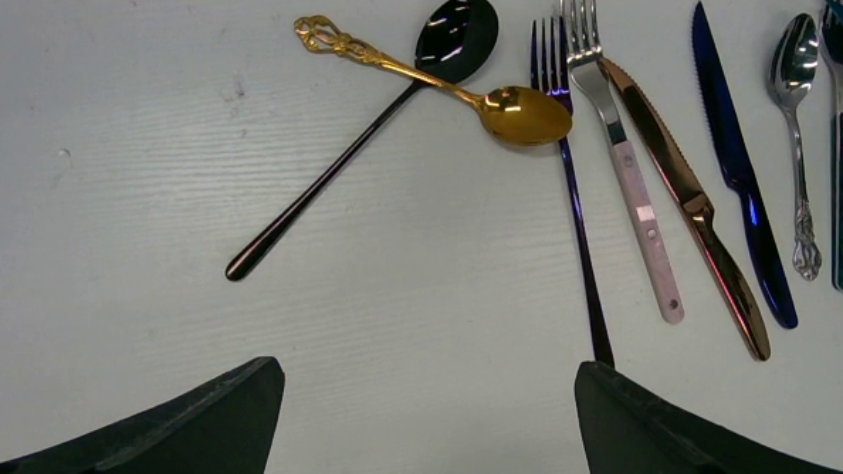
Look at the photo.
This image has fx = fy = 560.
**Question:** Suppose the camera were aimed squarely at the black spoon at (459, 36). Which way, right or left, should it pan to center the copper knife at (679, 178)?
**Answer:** right

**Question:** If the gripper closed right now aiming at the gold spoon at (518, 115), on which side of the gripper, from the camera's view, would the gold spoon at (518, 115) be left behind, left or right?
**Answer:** right

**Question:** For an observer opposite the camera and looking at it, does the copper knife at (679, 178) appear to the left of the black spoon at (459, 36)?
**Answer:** yes

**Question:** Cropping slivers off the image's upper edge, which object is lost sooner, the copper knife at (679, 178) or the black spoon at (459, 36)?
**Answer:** the black spoon

